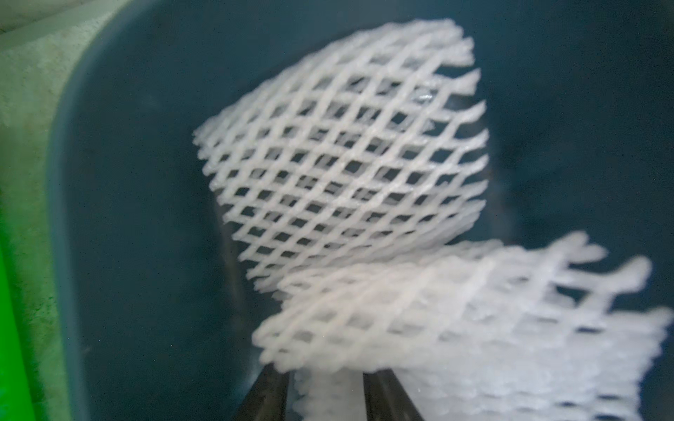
What's the 3D distance point (424,129) to point (186,105)?
A. 3.9 centimetres
B. 8.4 centimetres
C. 5.7 centimetres
D. 12.3 centimetres

B.

Depth reading at point (186,105)?
A. 12.3 centimetres
B. 8.1 centimetres

B.

Distance of point (127,280) from camera < 12 centimetres?
A. No
B. Yes

B.

which is nearer, point (288,59) or point (250,295)
A. point (288,59)
B. point (250,295)

A.

Which has the larger depth value, point (424,129) or point (411,408)?
A. point (424,129)
B. point (411,408)

A.

Depth of point (413,378) from the viewer?
A. 8.4 centimetres
B. 13.9 centimetres
C. 22.8 centimetres

A.

If I drew a straight line from point (411,408) to point (288,59), how long would it be?
A. 3.6 centimetres
B. 6.1 centimetres
C. 17.5 centimetres
D. 10.3 centimetres

D.

